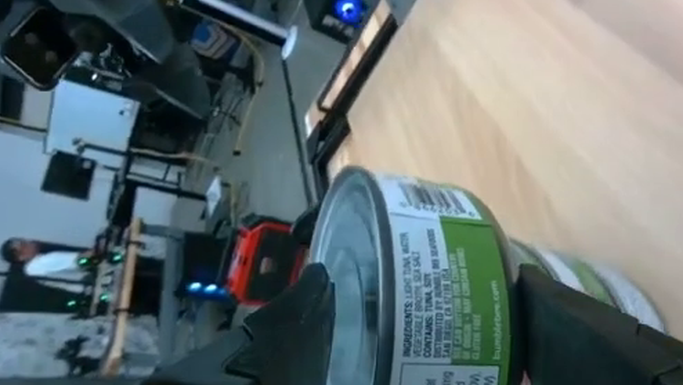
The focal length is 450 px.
Is the tin at x=404, y=320 in excess of 0.4 feet from the lens?

no

Compute the depth of the spot at pixel x=405, y=230 in camera coordinates. Measure in feet. Digits only.

0.3

Which is nearest the camera out of the spot at pixel x=64, y=112 and the spot at pixel x=260, y=201?

spot at pixel x=260, y=201

How long would a straight line from the tin at x=404, y=320 to the spot at pixel x=260, y=201 be (feet)? Digits only.

12.2

